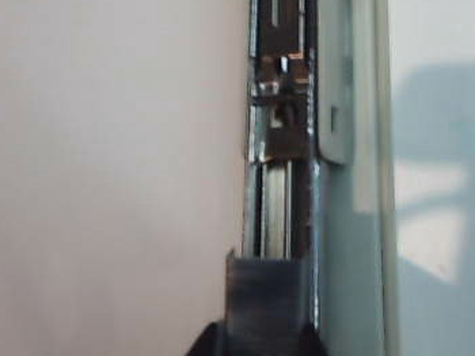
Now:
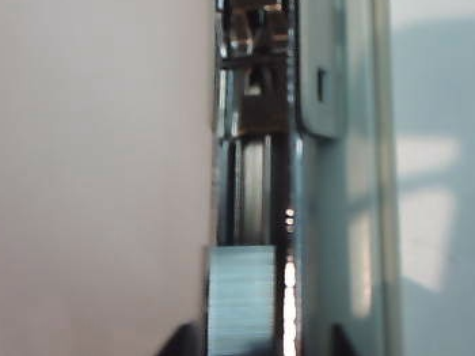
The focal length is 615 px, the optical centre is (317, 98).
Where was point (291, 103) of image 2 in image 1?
[310, 135]
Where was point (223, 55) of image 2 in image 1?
[253, 94]
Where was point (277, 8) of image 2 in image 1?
[299, 57]
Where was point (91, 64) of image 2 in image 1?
[132, 98]
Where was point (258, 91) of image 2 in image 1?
[281, 124]
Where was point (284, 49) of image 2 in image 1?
[305, 90]
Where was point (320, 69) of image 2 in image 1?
[333, 107]
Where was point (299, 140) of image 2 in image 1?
[316, 165]
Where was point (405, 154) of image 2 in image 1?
[402, 179]
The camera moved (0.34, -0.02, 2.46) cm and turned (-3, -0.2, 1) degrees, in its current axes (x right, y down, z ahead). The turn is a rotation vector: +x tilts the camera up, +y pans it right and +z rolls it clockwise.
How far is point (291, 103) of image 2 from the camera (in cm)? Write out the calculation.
Same point in image 1: (310, 135)
Lens distortion: small
With the camera's turn undone = (310, 135) rotated by (3, 0.2, -1) degrees = (313, 103)
Disparity in x = 313 - 291 = 22 px
Pixels from centre = 313 - 317 = -4 px
Depth = (focal length * move right - pixels from centre * move ahead) / disparity = (615 * 0.34 - (-4) * 2.46) / 22 = (209.1 - (-9.84)) / 22 = 218.94 / 22 = 10.0 cm
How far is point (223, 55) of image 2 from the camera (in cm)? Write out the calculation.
Same point in image 1: (253, 94)
Lens distortion: small
With the camera's turn undone = (253, 94) rotated by (3, 0.2, -1) degrees = (255, 63)
Disparity in x = 255 - 223 = 32 px
Pixels from centre = 255 - 317 = -62 px
Depth = (focal length * move right - pixels from centre * move ahead) / disparity = (615 * 0.34 - (-62) * 2.46) / 32 = (209.1 - (-152.52)) / 32 = 361.62 / 32 = 11.3 cm
